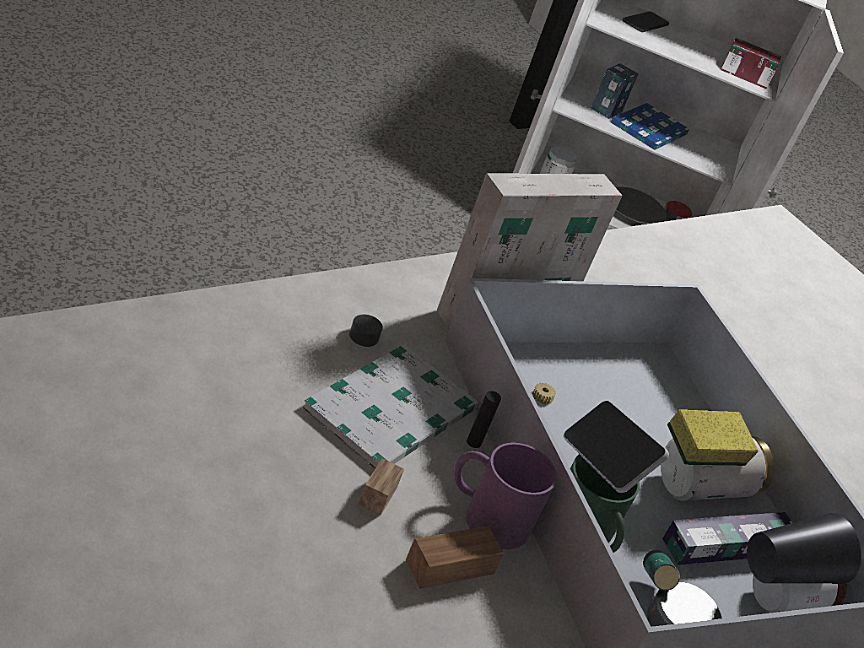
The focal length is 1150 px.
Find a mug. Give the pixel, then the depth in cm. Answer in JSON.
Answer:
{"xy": [503, 500], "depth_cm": 137.9}

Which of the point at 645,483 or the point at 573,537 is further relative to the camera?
the point at 645,483

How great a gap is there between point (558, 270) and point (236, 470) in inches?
23.62

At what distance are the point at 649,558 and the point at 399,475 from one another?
0.326 metres

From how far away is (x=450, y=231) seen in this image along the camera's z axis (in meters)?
3.118

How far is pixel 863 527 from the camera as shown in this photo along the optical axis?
1.475 m

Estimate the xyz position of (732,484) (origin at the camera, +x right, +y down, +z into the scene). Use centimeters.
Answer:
(40.6, 21.7, 155.5)

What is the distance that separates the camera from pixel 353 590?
4.312 feet

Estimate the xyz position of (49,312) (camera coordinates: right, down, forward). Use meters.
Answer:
(-0.507, -0.015, 1.525)

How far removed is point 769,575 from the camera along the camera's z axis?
1372mm

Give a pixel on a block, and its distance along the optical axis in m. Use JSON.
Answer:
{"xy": [380, 486], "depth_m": 1.400}

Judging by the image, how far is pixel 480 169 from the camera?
342.5 centimetres

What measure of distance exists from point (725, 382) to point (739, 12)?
1.808 m

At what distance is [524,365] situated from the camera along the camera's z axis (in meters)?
1.717

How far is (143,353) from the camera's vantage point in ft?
4.968

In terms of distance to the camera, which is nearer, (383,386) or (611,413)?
(611,413)

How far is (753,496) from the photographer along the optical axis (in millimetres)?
1633

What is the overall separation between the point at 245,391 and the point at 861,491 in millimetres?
923

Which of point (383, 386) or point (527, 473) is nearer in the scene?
point (527, 473)
